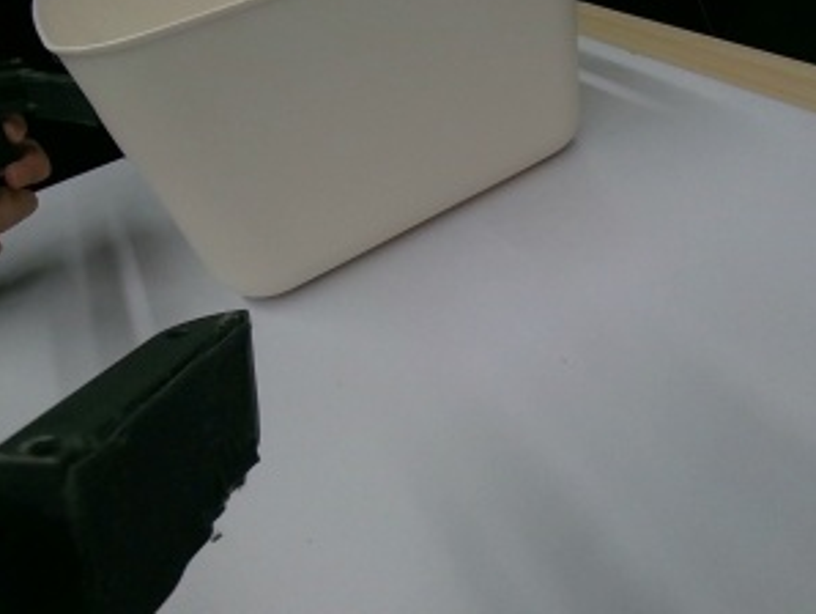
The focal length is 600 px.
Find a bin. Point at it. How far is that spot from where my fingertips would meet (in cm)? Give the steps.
Where the fingertips would meet: pixel (533, 319), depth ≈ 11.2 cm
Bin: pixel (346, 108), depth ≈ 27.8 cm
Forward = object depth − fingertip depth = 27.8 − 11.2 = 16.6 cm
Right of the fingertips ≈ -7.4 cm
Down from the fingertips ≈ -8.9 cm
Straight-line distance = √(forward² + right² + down²) = √(16.6² + (-7.4)² + (-8.9)²) = 20.2 cm
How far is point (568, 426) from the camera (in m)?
0.237
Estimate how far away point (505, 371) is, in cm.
26.3
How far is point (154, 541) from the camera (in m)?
0.064
